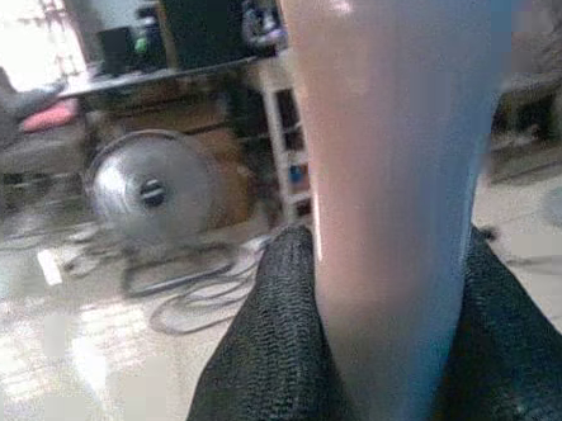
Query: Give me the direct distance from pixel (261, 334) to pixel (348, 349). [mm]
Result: 11 millimeters
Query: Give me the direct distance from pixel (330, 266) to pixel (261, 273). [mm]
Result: 16 millimeters
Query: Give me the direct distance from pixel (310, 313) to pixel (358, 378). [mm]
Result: 11 millimeters
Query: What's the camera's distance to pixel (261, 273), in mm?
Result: 76 millimeters
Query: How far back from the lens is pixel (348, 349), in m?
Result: 0.064 meters
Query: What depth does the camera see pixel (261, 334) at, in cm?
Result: 6.2 centimeters
